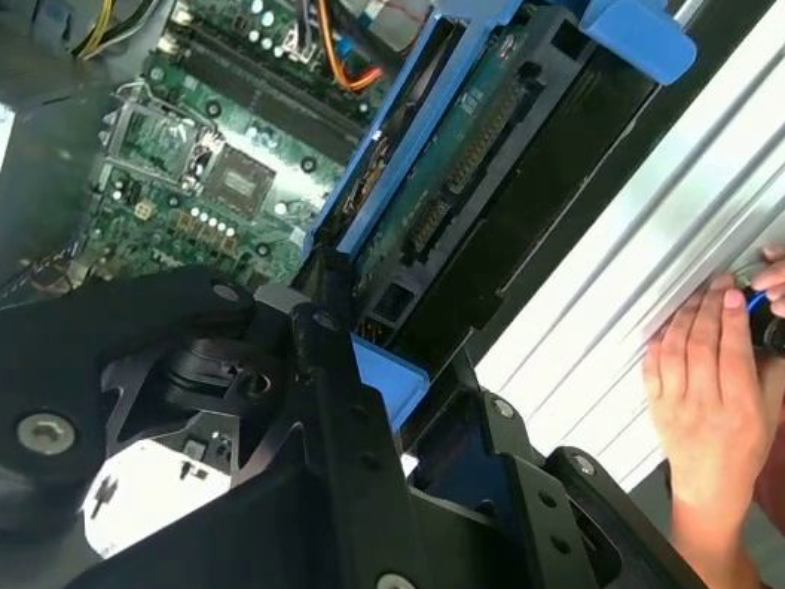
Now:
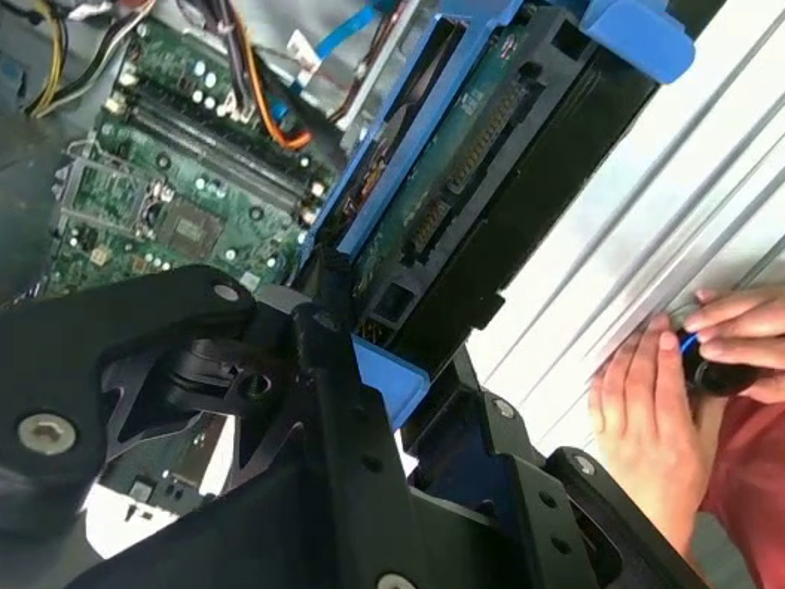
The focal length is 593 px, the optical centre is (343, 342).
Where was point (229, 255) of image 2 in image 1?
[279, 209]
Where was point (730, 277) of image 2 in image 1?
out of view
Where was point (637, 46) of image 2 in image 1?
moved
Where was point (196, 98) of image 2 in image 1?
[253, 38]
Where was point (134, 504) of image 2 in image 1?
[189, 462]
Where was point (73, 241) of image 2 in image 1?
[116, 194]
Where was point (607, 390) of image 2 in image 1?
[666, 353]
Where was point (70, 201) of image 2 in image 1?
[116, 150]
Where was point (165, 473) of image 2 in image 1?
[215, 434]
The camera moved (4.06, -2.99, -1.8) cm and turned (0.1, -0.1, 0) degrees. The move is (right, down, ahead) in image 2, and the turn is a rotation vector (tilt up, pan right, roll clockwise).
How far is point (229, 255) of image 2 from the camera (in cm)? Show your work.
Same point in image 1: (279, 209)
Lens distortion: small
With the camera's turn undone = (279, 209) rotated by (-0.1, 0.1, 0) degrees = (280, 210)
Shift in x = 280 − 229 = 51 px
Pixels from centre = 280 − 343 = -63 px
Depth = (focal length × move right − pixels from centre × move ahead) ÷ shift = (593 × 4.06 − (-63) × (-1.8)) ÷ 51 = (2407.58 − 113.4) ÷ 51 = 2294.18 ÷ 51 = 45.0 cm
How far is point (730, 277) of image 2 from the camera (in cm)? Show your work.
Same point in image 1: out of view, so can't triangulate
Depth by eye ≈ 45.5 cm
